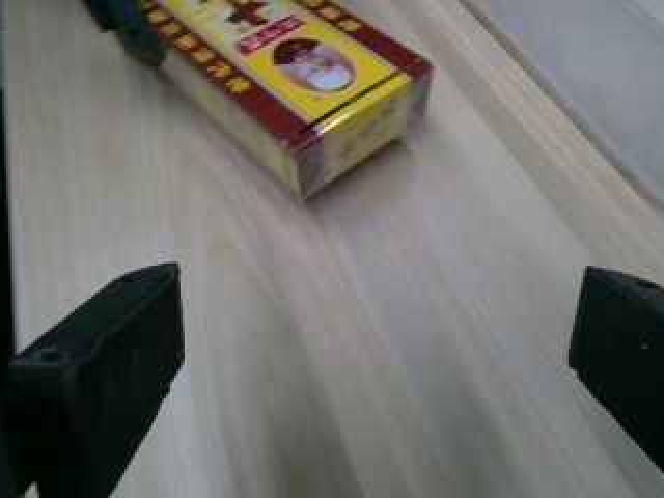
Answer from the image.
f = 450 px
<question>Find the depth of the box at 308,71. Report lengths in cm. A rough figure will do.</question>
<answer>Depth: 15 centimetres.</answer>
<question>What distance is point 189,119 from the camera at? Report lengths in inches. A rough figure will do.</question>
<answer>About 7 inches.</answer>
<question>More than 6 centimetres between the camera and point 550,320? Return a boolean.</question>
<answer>true</answer>
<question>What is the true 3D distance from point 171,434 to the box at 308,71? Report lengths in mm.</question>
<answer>120 millimetres</answer>
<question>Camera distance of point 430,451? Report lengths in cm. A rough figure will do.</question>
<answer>Estimated at 12 centimetres.</answer>
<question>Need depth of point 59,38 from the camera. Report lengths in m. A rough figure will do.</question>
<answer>Maybe 0.22 metres.</answer>
